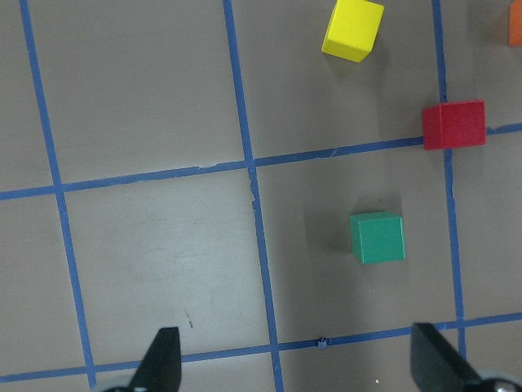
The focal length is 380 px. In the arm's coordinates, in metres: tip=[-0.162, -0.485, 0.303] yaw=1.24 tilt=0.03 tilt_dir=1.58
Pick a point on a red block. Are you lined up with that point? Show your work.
Red block: at (452, 124)
Where the gripper would land: (266, 220)
Offset right in the picture ~ 0.199 m
Offset up in the picture ~ 0.108 m
Picture right, in the arm's axes = (cos(yaw), sin(yaw)) = (cos(1.24), sin(1.24)) = (0.325, 0.946)
Picture up, in the arm's axes = (-sin(yaw), cos(yaw)) = (-0.946, 0.325)
Move = offset right * picture right + offset up * picture up = 0.199 * (0.325, 0.946) + 0.108 * (-0.946, 0.325) = (-0.037, 0.223) m
Target = tip + move = (-0.162, -0.485) + (-0.037, 0.223) = (-0.199, -0.262) m
Distance to move = sqrt((-0.037)**2 + 0.223**2) = 0.226 m
Lined up (within 0.02 m)? 0.226 >= 0.02, so no
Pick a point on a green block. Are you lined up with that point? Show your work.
Green block: at (378, 232)
Where the gripper would land: (266, 220)
Offset right in the picture ~ 0.122 m
Offset up in the picture ~ -0.009 m
Picture right, in the arm's axes = (cos(yaw), sin(yaw)) = (cos(1.24), sin(1.24)) = (0.325, 0.946)
Picture up, in the arm's axes = (-sin(yaw), cos(yaw)) = (-0.946, 0.325)
Move = offset right * picture right + offset up * picture up = 0.122 * (0.325, 0.946) + (-0.009) * (-0.946, 0.325) = (0.048, 0.112) m
Target = tip + move = (-0.162, -0.485) + (0.048, 0.112) = (-0.114, -0.373) m
Distance to move = sqrt(0.048**2 + 0.112**2) = 0.122 m
Lined up (within 0.02 m)? 0.122 >= 0.02, so no
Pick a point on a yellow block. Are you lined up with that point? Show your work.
Yellow block: at (354, 24)
Where the gripper would land: (266, 220)
Offset right in the picture ~ 0.093 m
Offset up in the picture ~ 0.214 m
Picture right, in the arm's axes = (cos(yaw), sin(yaw)) = (cos(1.24), sin(1.24)) = (0.325, 0.946)
Picture up, in the arm's axes = (-sin(yaw), cos(yaw)) = (-0.946, 0.325)
Move = offset right * picture right + offset up * picture up = 0.093 * (0.325, 0.946) + 0.214 * (-0.946, 0.325) = (-0.172, 0.158) m
Target = tip + move = (-0.162, -0.485) + (-0.172, 0.158) = (-0.334, -0.327) m
Distance to move = sqrt((-0.172)**2 + 0.158**2) = 0.234 m
Lined up (within 0.02 m)? 0.234 >= 0.02, so no
